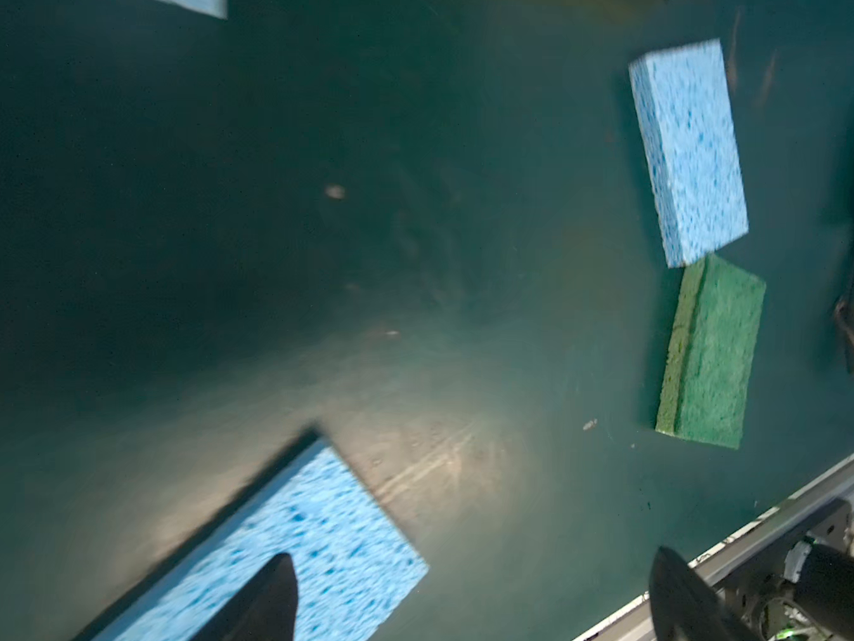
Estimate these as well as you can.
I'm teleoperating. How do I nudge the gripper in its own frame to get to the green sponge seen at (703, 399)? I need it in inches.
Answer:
It's 6.0 in to the right, 3.6 in down and 6.5 in forward.
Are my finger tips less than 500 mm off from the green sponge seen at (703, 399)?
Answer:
Yes
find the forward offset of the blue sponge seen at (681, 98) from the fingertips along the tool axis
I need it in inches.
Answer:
Estimated 8.9 in.
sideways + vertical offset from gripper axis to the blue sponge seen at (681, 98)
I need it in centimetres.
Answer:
To center the blue sponge seen at (681, 98) on the tool axis, the gripper moves 12.7 cm to the right and 7.8 cm up.
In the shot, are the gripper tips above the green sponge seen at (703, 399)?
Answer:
No.
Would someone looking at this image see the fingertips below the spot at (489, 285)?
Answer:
Yes.
